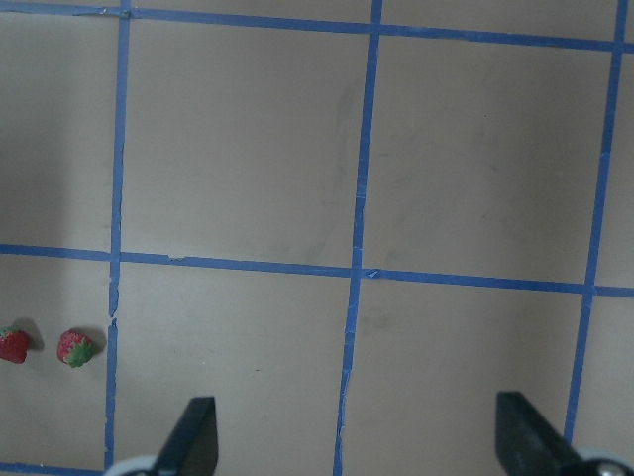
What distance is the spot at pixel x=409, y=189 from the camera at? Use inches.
17.9 in
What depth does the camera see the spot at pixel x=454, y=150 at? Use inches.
17.7 in
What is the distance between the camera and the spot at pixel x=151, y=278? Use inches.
18.4 in
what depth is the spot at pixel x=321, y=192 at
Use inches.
17.9 in
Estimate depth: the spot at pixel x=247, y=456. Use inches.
19.2 in
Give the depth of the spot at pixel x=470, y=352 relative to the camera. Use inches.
18.6 in
